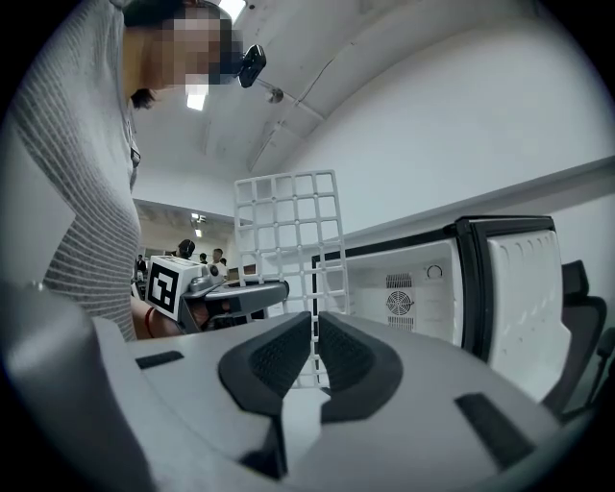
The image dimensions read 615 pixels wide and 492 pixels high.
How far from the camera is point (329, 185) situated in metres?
1.356

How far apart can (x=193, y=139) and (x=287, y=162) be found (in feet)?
5.489

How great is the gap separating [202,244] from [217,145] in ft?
10.817

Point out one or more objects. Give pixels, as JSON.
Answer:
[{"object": "grid", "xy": [288, 227]}]

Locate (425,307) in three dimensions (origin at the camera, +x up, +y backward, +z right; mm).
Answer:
(-193, -353, 354)

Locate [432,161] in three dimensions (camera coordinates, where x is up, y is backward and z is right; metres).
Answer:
(0.509, -0.668, 0.769)

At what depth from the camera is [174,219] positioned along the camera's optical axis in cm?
365.8

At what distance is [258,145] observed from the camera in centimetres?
204.1

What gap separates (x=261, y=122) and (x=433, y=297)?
2510 mm

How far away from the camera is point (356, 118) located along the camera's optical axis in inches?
46.08

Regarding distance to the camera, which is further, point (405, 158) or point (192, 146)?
point (192, 146)

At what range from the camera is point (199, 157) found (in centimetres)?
186.8

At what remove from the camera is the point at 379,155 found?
972mm

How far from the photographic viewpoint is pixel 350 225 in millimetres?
1127

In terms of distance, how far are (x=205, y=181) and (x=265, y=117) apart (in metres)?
1.329

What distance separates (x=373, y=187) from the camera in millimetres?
999

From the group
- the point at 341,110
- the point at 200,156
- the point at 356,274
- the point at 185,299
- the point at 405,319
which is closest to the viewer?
the point at 185,299

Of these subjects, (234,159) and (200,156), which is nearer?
(200,156)
